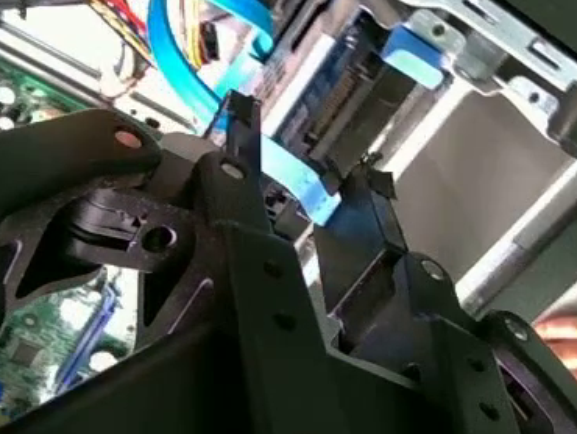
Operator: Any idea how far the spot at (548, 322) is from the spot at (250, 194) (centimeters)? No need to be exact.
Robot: 39 centimeters
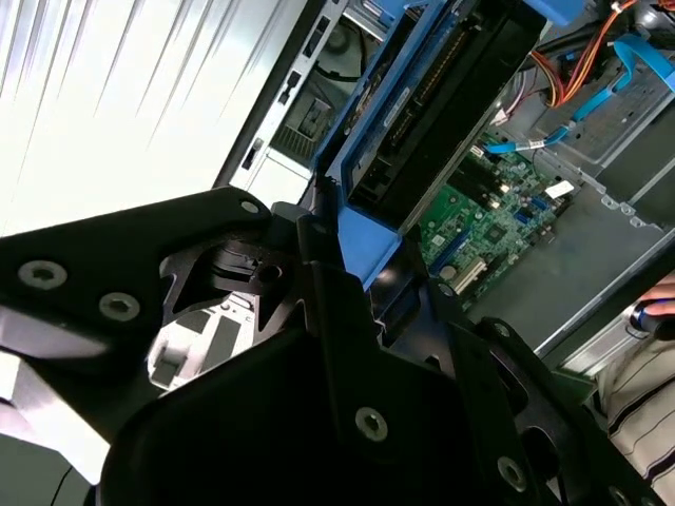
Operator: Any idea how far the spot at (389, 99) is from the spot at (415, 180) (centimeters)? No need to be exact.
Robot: 3 centimeters
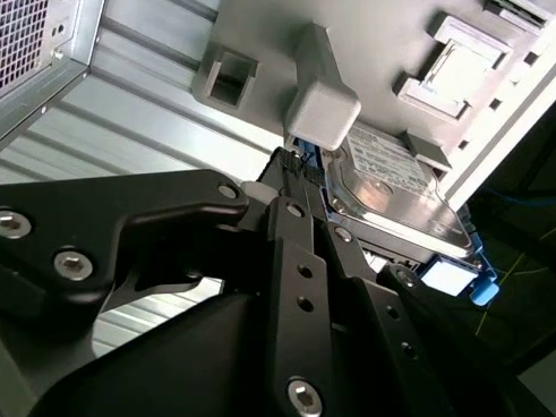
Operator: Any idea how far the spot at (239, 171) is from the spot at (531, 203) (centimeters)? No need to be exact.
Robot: 123 centimeters
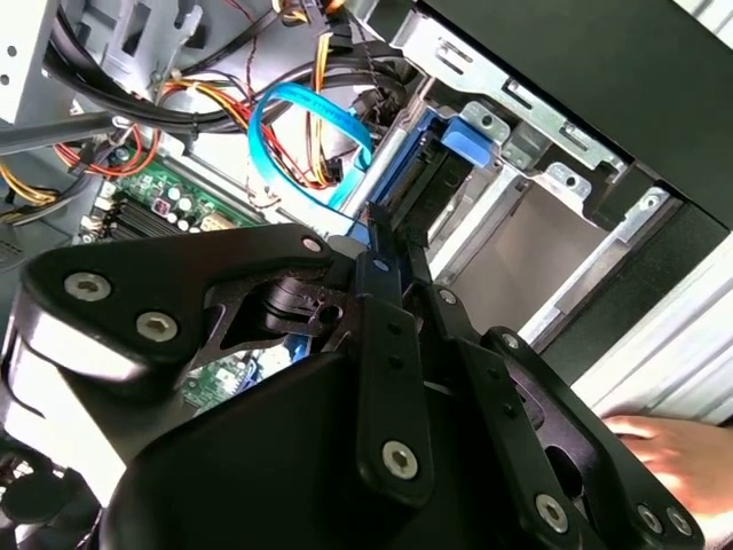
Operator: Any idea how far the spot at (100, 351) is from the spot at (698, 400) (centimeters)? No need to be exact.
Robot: 45 centimeters
